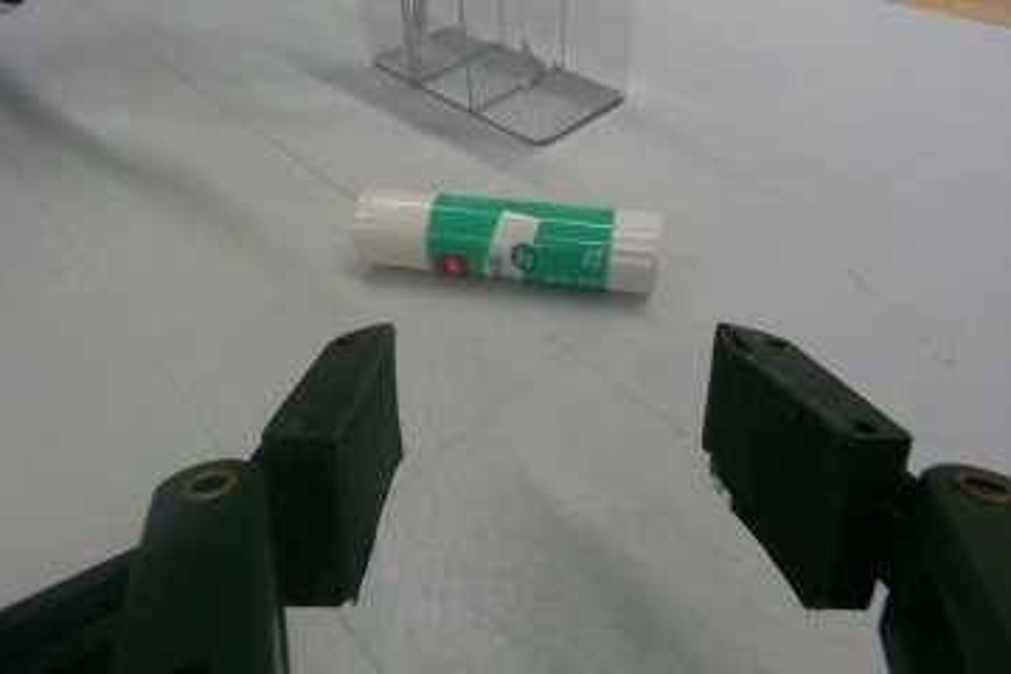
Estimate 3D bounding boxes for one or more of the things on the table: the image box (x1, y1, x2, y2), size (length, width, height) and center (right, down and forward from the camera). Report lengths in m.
1. green white glue stick: [354, 191, 663, 295], [0.094, 0.018, 0.026], [-0.001, -0.027, 0.194] m

